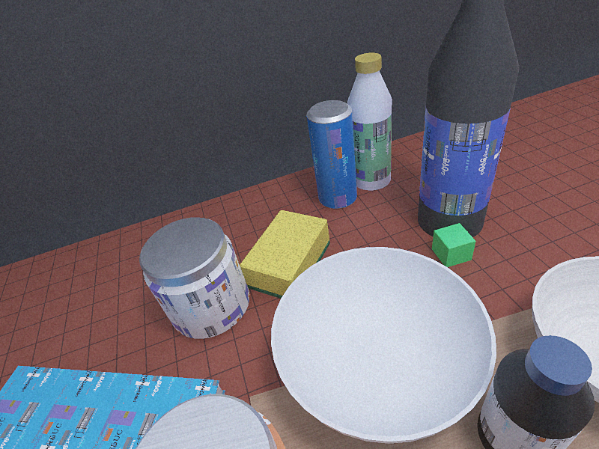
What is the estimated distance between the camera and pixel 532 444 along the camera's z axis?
240 millimetres

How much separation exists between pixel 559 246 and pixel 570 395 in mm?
251

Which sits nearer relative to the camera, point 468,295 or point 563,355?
point 563,355

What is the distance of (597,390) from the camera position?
26.0 centimetres

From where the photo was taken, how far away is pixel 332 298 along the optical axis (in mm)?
384

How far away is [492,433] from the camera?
0.269 m

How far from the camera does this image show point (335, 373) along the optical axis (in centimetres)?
34.3

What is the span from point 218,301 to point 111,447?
14.1 centimetres

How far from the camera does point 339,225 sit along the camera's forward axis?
1.624 ft

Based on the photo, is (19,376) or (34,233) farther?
(34,233)

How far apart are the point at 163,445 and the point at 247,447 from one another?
0.044 meters

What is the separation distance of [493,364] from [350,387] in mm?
118

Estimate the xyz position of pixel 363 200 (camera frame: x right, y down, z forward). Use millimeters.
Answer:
(87, -32, 525)

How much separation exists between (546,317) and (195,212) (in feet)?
1.447

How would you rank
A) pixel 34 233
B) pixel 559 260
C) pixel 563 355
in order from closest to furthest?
pixel 563 355 < pixel 559 260 < pixel 34 233

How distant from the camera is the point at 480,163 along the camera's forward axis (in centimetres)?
37.6

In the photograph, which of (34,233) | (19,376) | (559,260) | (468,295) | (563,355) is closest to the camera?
(563,355)

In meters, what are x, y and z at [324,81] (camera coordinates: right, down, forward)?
(0.039, -0.221, 0.594)

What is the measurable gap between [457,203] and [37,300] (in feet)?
1.669

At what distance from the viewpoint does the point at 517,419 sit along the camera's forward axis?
0.234m

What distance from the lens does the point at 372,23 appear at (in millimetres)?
565

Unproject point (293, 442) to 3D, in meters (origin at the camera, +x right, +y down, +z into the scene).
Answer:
(-0.005, 0.176, 0.311)

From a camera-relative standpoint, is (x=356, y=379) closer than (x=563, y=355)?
No
